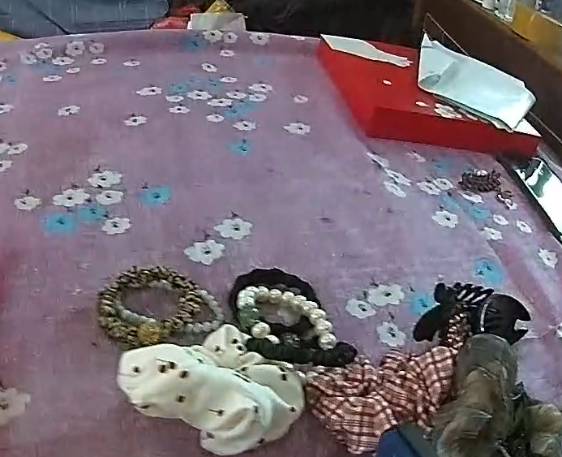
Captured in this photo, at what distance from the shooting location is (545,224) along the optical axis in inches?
18.30

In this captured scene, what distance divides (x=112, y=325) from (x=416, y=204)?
287 mm

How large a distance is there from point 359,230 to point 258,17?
3.383ft

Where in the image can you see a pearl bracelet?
(284, 303)

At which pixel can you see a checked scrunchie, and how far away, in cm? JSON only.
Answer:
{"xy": [380, 397], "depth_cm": 23.0}

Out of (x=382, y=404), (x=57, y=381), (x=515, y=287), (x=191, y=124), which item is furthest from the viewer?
(x=191, y=124)

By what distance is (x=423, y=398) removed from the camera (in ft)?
0.76

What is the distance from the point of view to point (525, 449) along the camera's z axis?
218 mm

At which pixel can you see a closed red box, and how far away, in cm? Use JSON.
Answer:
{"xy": [423, 105], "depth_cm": 53.7}

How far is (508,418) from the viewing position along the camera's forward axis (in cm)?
21.8

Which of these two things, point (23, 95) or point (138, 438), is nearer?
point (138, 438)

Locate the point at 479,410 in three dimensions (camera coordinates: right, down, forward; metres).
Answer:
(0.099, 0.082, 0.215)

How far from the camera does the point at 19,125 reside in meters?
0.45

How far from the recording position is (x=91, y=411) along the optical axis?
0.23 meters

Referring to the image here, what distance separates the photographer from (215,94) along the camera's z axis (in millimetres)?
549

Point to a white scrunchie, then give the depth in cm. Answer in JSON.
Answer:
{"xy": [209, 394], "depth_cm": 20.3}

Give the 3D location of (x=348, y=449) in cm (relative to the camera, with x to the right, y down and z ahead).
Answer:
(4.0, 11.5, 24.8)

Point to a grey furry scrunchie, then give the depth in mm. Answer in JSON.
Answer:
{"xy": [495, 422], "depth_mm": 215}

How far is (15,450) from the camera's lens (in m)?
0.21

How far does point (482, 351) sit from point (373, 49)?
530mm

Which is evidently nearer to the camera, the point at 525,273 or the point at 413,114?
the point at 525,273

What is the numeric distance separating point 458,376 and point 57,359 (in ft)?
0.72
